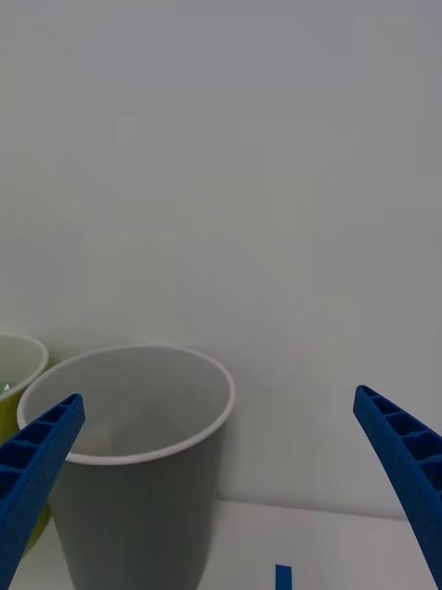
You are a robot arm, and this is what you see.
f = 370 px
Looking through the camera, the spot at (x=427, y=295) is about 40.6cm away.
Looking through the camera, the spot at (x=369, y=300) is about 41.5cm away.
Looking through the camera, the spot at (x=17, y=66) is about 39.0cm away.
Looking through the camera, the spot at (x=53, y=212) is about 42.9cm away.
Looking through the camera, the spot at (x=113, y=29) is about 36.6cm away.
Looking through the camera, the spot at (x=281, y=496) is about 51.2cm away.
